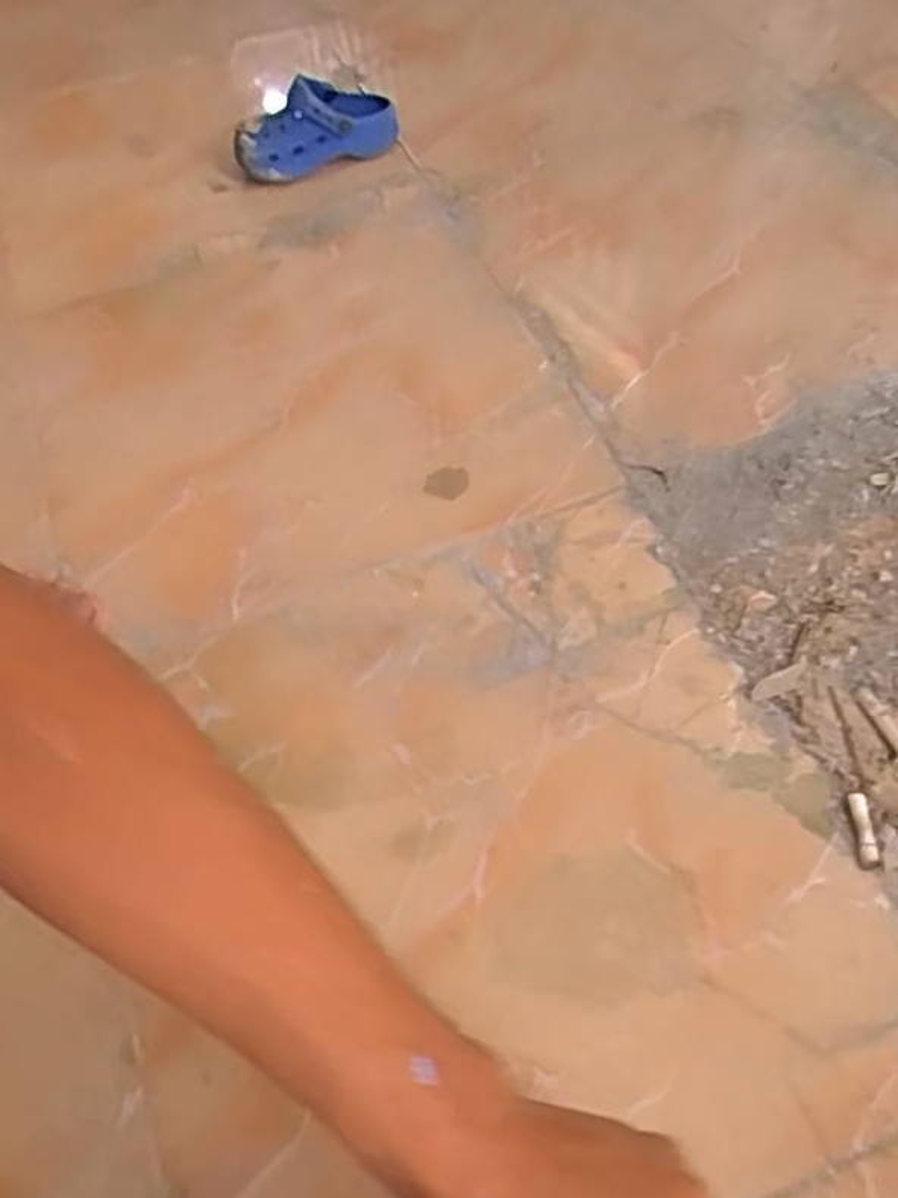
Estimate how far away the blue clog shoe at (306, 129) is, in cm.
90.7
